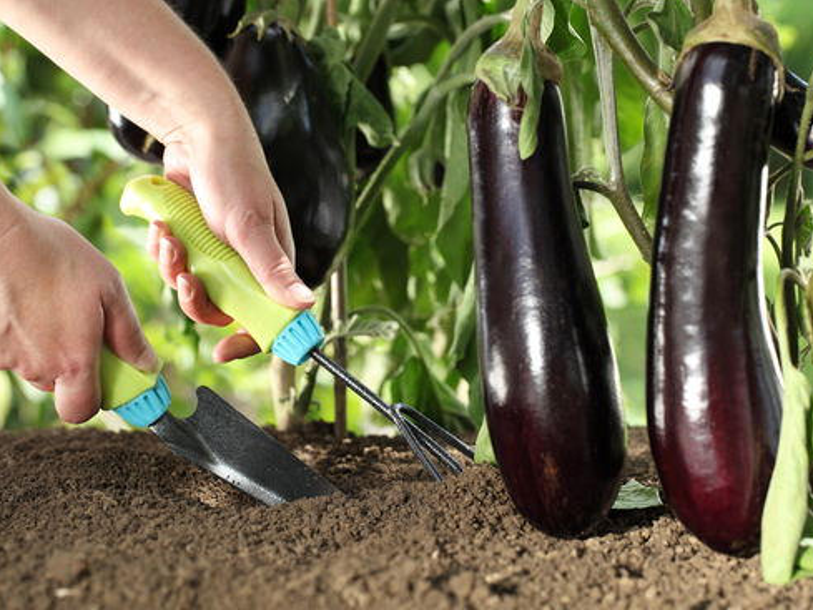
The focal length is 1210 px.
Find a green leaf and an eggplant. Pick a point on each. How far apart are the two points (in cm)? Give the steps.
Green leaf: pixel (788, 486), depth ≈ 58.0 cm
Eggplant: pixel (712, 301), depth ≈ 60.4 cm
Offset across the image ≈ 9.3 cm
Depth offset = 60.4 - 58.0 = 2.4 cm
Total distance = √(offset across the image² + depth offset²) = √(9.3² + 2.4²) = 9.6 cm
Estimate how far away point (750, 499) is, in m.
0.604
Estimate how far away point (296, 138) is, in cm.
89.6
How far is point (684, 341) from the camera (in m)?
0.612
